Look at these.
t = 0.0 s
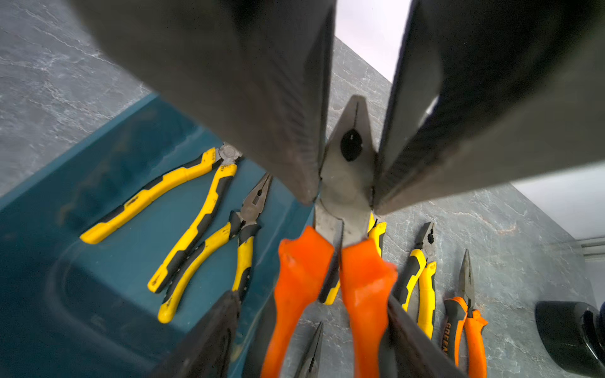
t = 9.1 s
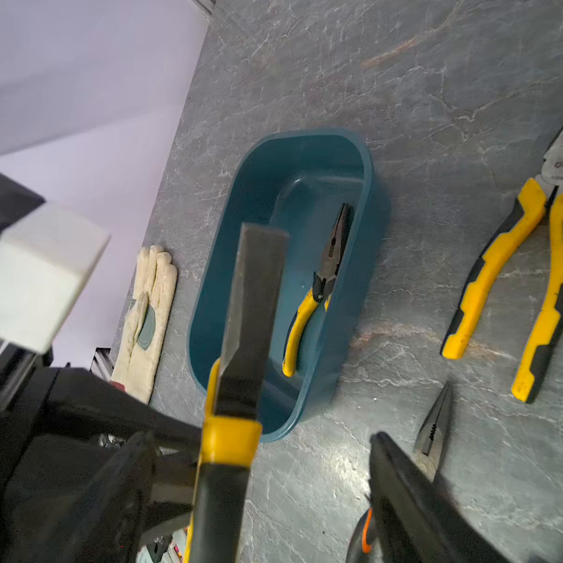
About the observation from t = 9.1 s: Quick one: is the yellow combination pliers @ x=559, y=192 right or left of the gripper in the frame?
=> Right.
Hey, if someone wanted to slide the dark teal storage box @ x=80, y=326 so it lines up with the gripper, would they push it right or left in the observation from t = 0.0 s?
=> Right.
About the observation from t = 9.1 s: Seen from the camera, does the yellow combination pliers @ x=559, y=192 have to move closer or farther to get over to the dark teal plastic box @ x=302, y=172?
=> Farther.
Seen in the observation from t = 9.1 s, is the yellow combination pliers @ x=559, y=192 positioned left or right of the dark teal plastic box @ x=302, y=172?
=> Right.
